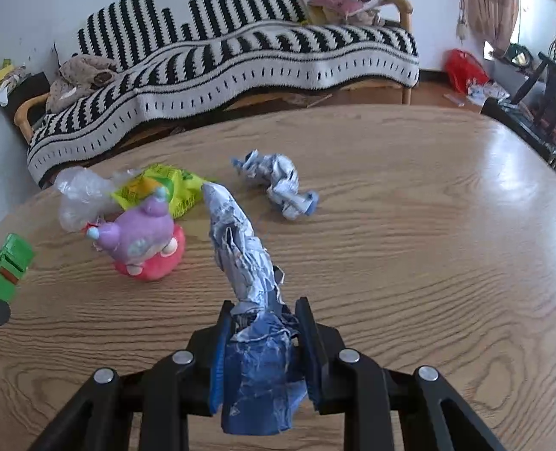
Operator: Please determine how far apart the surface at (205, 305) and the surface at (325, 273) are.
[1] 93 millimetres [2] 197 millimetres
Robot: [1]
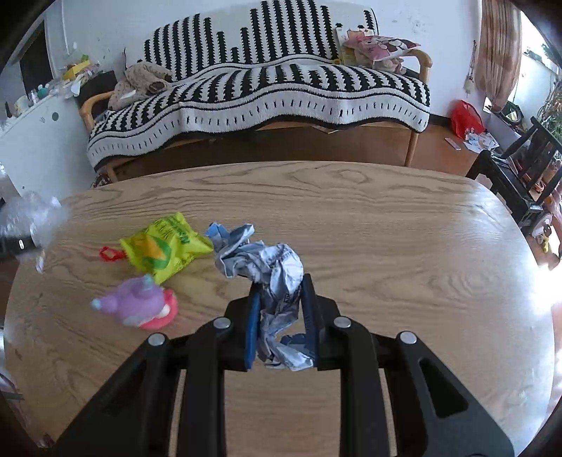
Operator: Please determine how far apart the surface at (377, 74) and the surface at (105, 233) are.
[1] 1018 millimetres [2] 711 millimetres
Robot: [1]
